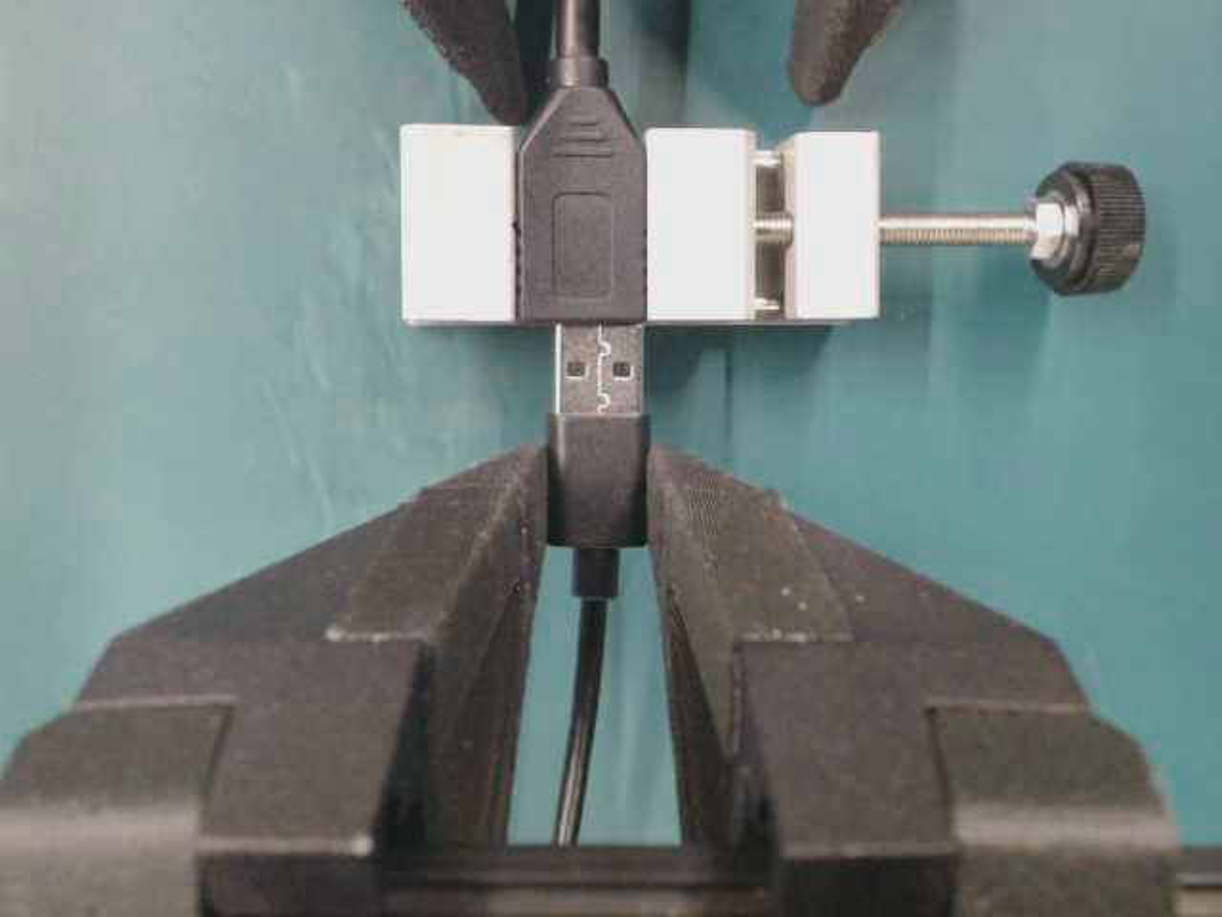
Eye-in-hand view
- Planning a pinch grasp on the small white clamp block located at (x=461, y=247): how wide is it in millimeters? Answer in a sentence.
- I'd estimate 13 millimetres.
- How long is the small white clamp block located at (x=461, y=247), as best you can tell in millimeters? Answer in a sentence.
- I'd guess 23 millimetres.
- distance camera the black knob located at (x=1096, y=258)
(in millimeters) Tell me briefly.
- Close to 164 millimetres.
